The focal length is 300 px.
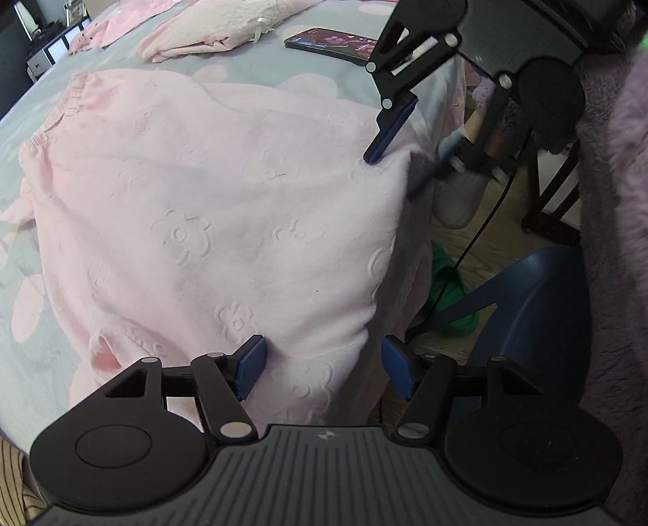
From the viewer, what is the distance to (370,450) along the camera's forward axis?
0.174 ft

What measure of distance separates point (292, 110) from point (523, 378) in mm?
230

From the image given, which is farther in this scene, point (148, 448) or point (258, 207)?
point (258, 207)

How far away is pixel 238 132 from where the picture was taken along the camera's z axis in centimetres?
20.6

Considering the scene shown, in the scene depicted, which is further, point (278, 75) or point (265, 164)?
point (278, 75)

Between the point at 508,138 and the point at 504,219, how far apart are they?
86.1cm

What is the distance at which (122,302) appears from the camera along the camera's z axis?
0.137 m

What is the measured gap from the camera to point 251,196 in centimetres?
17.9

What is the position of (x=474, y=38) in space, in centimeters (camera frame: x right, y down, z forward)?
(6.7, -10.5, 9.3)

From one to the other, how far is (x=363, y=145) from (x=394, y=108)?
0.049m

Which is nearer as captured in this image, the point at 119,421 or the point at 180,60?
the point at 119,421

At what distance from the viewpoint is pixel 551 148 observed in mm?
101

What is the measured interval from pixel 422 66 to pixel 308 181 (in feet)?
0.317

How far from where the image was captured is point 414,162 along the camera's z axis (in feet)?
0.569

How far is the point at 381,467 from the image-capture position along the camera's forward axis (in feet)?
0.157

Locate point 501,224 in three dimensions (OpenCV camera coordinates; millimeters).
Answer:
(542, -145, 820)

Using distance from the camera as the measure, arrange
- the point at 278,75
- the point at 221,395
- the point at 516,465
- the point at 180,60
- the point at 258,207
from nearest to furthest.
the point at 516,465 → the point at 221,395 → the point at 258,207 → the point at 278,75 → the point at 180,60

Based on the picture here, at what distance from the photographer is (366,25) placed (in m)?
0.305

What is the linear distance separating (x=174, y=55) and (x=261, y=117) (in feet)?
0.870

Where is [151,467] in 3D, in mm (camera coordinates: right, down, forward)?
(-34, 38, 42)

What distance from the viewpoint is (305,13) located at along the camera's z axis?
13.18 inches

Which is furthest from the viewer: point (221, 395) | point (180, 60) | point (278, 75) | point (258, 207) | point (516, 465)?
point (180, 60)

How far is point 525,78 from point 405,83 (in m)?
0.062
